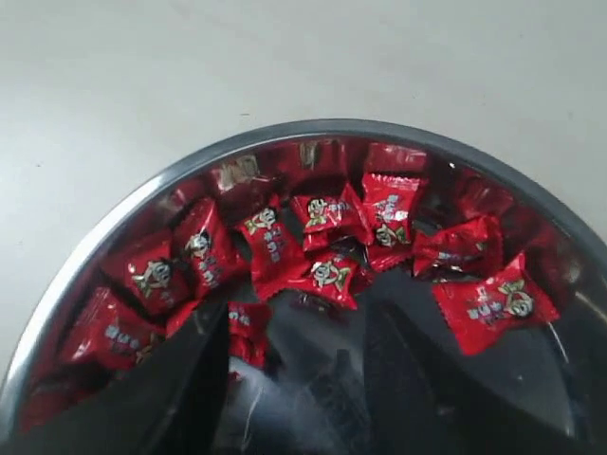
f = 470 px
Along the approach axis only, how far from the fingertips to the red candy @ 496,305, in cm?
6.0 cm

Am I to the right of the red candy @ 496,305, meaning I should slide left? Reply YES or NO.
NO

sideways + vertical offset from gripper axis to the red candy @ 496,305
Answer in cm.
right: 7.9 cm, then down: 3.0 cm

